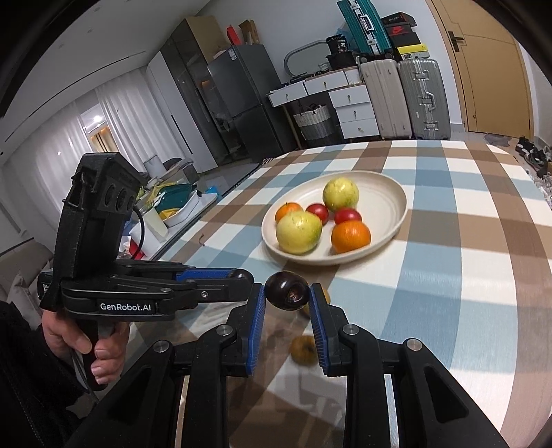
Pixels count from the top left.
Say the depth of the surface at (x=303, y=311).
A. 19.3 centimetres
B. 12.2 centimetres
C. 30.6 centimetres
A.

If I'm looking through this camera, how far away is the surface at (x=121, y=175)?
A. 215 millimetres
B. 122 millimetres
B.

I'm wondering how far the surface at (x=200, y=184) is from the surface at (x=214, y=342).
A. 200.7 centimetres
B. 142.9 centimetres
A.

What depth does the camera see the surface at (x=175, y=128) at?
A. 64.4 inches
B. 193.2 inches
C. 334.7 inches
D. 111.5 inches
D.

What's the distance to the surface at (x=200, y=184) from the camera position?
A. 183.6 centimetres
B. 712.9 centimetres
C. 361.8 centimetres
A.

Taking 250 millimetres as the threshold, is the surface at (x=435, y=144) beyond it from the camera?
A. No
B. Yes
B.

